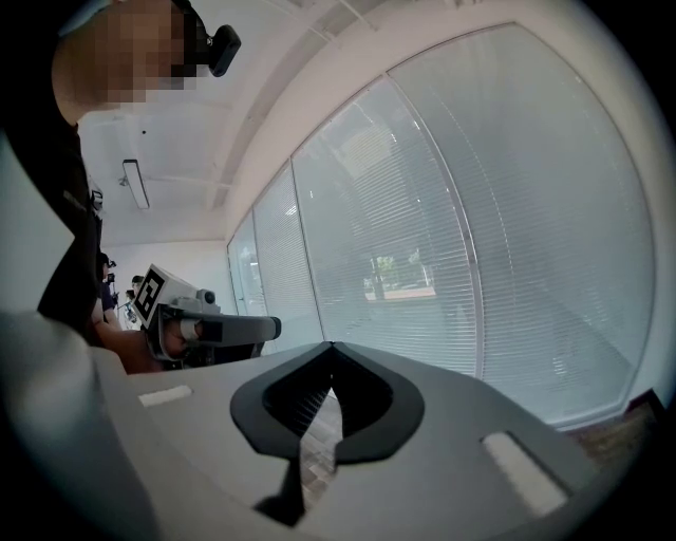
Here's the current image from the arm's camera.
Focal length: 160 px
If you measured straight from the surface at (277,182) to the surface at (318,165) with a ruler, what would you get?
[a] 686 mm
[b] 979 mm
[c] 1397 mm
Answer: [a]
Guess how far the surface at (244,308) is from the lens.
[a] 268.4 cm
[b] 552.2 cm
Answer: [a]
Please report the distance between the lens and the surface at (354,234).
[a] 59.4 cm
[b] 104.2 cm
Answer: [b]
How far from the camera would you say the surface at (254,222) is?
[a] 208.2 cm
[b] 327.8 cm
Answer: [a]
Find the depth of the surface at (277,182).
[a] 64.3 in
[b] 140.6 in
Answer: [a]
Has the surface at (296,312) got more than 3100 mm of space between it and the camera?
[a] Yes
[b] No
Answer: [b]
